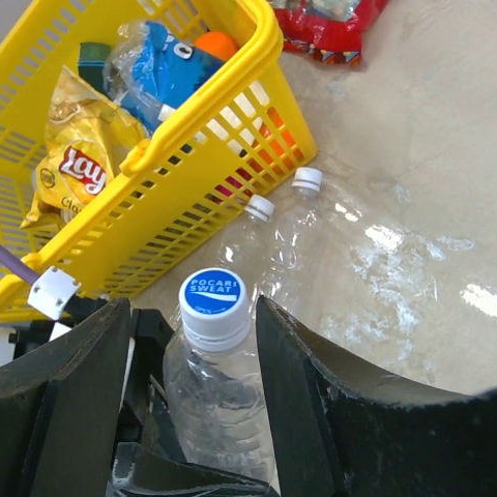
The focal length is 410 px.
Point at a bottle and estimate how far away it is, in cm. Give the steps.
Pixel: (293, 254)
Edge pixels: (269, 246), (319, 247)
Span in pixels = sqrt((319 - 269)^2 + (247 - 246)^2) = 50 px
Physical span: about 5.9 cm
Distance = focal length * physical span / span in pixels = 410 * 5.9 / 50 = 48.4 cm
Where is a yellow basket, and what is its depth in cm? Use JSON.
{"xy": [238, 139], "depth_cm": 37.9}
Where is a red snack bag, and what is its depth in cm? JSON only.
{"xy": [325, 30], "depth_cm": 48.1}
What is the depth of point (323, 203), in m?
0.481
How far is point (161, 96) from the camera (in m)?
0.412
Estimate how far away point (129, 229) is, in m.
0.430
